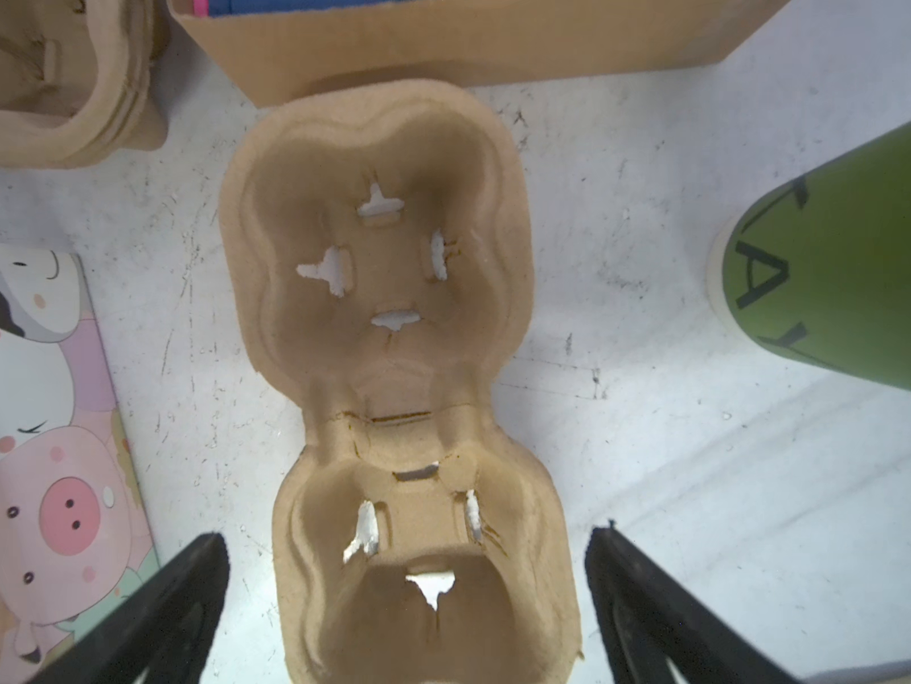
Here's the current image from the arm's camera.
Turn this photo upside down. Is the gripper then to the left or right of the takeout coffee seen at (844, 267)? Right
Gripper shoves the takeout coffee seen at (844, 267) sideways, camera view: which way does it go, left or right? Right
